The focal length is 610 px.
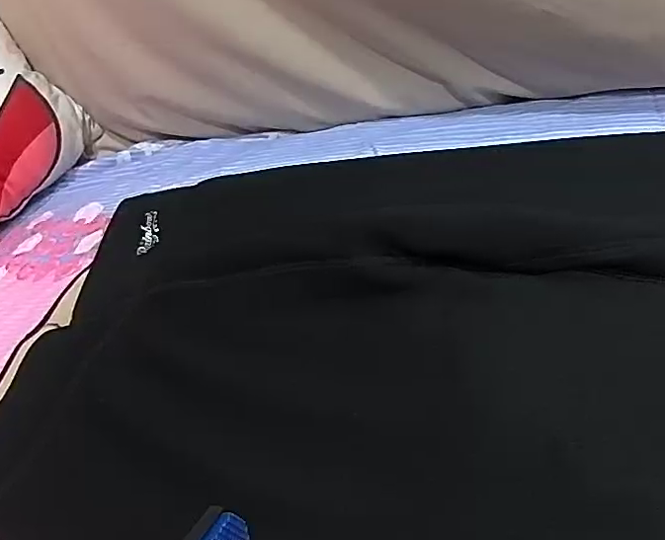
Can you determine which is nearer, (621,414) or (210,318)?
(621,414)

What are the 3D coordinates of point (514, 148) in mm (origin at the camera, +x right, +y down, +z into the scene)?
(139, -97, 458)

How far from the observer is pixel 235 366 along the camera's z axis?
1.070 feet

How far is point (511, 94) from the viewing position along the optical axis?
52.9 centimetres

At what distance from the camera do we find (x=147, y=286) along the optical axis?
0.417 meters

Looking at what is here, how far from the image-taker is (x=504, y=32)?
0.466 meters

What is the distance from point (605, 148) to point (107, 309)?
383 mm

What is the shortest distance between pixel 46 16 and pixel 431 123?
0.454 m

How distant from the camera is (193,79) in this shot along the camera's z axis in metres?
0.607

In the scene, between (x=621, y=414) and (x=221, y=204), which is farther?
(x=221, y=204)

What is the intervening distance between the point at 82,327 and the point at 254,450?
0.603ft

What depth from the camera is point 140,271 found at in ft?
1.454

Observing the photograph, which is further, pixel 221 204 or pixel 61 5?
pixel 61 5

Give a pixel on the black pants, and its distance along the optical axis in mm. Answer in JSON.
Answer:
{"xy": [542, 409], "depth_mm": 257}

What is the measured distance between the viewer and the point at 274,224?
42.4cm

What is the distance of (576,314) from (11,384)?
37.5 centimetres

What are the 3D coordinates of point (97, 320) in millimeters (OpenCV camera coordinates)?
(-163, 30, 396)

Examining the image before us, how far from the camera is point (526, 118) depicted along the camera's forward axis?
20.43 inches
